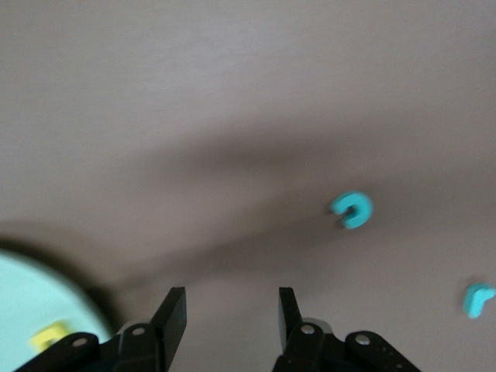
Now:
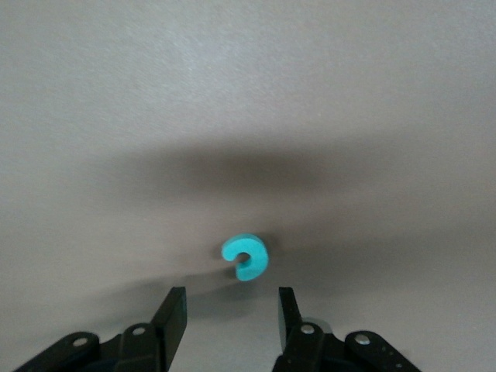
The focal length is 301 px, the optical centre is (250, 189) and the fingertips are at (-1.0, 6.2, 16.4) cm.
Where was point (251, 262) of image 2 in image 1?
[357, 213]
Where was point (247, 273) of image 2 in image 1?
[355, 221]
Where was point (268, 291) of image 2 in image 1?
[371, 235]
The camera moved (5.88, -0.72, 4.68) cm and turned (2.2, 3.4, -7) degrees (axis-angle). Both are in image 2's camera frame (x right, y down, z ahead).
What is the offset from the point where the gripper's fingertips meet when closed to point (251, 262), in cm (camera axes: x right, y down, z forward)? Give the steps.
In image 1: (357, 213)
Lens distortion: small
Corrected for the turn = (357, 213) rotated by (-2.2, -3.4, 7) degrees = (333, 236)
Disparity in x = 333 - 251 = 82 px
Pixels from centre = 333 - 250 = 83 px
Depth = (focal length · move right - pixels from centre · move ahead) / disparity = (301 · 5.88 - 83 · 4.68) / 82 = (1769.88 - 388.44) / 82 = 1381.44 / 82 = 16.8 cm
Right of the camera = (x - centre x) · depth / focal length = (251 - 250) · 16.8 / 301 = 0.1 cm
Down from the camera = (y - centre y) · depth / focal length = (262 - 189) · 16.8 / 301 = 4.1 cm
Offset = (right, down, depth) - fingertips = (0.1, 4.1, 16.8) - (-1.0, 6.2, 16.4) = (1.1, -2.1, 0.4) cm
Would closing now pinch that exact spot? no
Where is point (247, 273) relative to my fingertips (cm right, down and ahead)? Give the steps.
In image 1: (355, 221)
Lens distortion: small
Corrected for the turn = (355, 221) rotated by (-2.2, -3.4, 7) degrees = (331, 243)
Disparity in x = 331 - 247 = 84 px
Pixels from centre = 331 - 250 = 81 px
Depth = (focal length · move right - pixels from centre · move ahead) / disparity = (301 · 5.88 - 81 · 4.68) / 84 = (1769.88 - 379.08) / 84 = 1390.8 / 84 = 16.6 cm
Right of the camera = (x - centre x) · depth / focal length = (247 - 250) · 16.6 / 301 = -0.2 cm
Down from the camera = (y - centre y) · depth / focal length = (273 - 189) · 16.6 / 301 = 4.6 cm
Offset = (right, down, depth) - fingertips = (-0.2, 4.6, 16.6) - (-1.0, 6.2, 16.4) = (0.8, -1.6, 0.2) cm
Would closing now pinch that exact spot? maybe
